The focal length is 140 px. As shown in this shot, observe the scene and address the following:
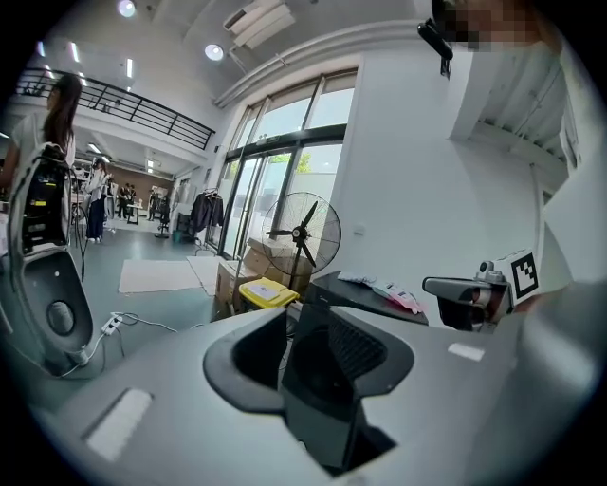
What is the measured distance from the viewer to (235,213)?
2.846 meters

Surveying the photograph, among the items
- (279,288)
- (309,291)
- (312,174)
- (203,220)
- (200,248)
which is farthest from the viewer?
(200,248)

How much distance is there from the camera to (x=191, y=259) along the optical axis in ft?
7.665

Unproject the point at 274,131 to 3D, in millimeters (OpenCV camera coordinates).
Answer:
(-655, -2207, 2488)

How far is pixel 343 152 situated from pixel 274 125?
82.69 inches

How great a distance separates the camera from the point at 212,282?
73.36 inches

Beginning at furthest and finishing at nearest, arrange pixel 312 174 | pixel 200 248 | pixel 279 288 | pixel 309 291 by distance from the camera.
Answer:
pixel 200 248 > pixel 312 174 > pixel 279 288 > pixel 309 291

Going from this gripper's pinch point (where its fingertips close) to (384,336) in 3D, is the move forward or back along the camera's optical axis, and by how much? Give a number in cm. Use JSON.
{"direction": "back", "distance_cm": 5.7}

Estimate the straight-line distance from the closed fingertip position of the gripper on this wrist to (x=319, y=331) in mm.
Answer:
652

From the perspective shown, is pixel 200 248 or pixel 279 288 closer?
pixel 279 288

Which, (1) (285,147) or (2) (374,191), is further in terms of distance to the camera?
(1) (285,147)

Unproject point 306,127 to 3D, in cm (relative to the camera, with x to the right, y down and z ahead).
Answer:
(0.3, -187.0, 204.1)

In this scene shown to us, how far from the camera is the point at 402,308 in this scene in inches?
22.46

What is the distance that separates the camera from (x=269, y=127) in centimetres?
259.4

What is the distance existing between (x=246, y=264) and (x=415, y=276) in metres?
1.882

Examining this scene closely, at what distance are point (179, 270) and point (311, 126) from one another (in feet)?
10.481

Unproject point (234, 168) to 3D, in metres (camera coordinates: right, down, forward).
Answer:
(-1.746, -1.724, 3.064)

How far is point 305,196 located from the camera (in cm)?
129.0

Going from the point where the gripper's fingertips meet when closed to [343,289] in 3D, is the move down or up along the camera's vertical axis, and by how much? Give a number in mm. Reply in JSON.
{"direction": "down", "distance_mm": 210}

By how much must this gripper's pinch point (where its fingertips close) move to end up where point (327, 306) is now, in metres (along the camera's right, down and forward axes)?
(0.092, 0.263, 0.528)

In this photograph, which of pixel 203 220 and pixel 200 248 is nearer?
pixel 203 220

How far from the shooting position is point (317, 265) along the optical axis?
1259mm

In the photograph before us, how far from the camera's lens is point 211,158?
128.52 inches

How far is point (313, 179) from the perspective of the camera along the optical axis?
1.984 m

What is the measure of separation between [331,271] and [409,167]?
127.9cm

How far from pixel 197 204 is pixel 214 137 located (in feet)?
8.255

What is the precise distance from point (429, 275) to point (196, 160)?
217.50 inches
